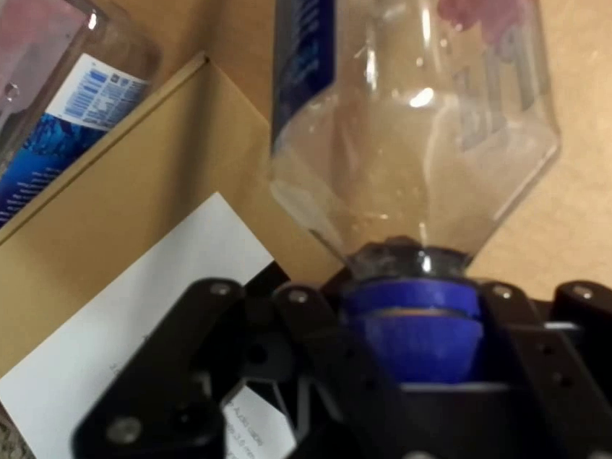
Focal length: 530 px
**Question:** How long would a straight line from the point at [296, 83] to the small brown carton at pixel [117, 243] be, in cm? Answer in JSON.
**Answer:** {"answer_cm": 12.2}

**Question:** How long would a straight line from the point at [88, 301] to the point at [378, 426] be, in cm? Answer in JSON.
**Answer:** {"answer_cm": 17.7}

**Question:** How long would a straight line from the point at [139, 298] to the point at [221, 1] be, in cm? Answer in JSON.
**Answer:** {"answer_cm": 14.6}

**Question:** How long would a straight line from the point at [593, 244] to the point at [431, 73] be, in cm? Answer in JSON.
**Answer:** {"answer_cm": 12.8}

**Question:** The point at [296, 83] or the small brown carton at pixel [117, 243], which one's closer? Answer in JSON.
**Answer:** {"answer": "point at [296, 83]"}

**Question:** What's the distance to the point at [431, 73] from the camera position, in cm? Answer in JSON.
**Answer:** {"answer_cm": 13.0}

